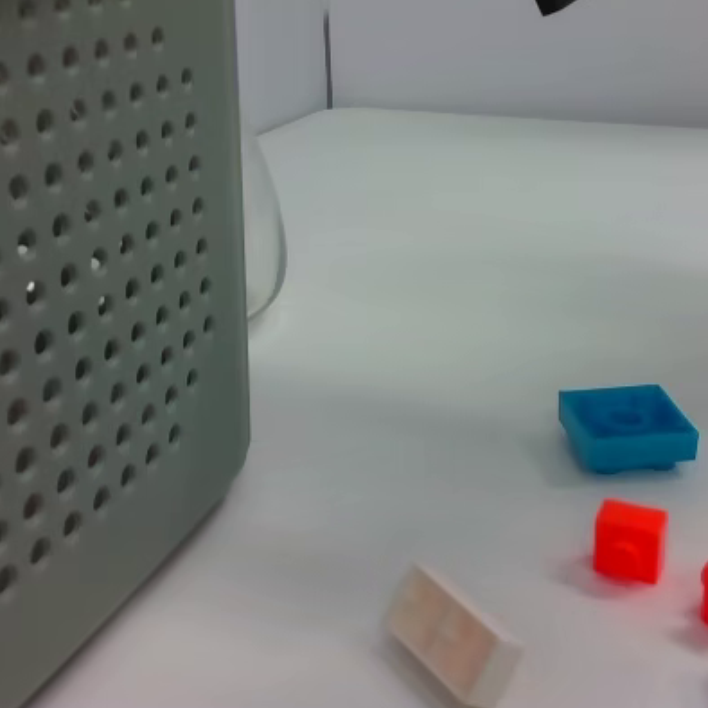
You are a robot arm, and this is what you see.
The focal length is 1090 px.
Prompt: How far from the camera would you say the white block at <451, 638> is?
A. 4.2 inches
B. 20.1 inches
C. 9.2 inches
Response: C

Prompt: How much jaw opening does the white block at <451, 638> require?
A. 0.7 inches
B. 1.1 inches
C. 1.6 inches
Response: A

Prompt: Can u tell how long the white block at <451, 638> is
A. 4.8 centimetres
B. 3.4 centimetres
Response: B

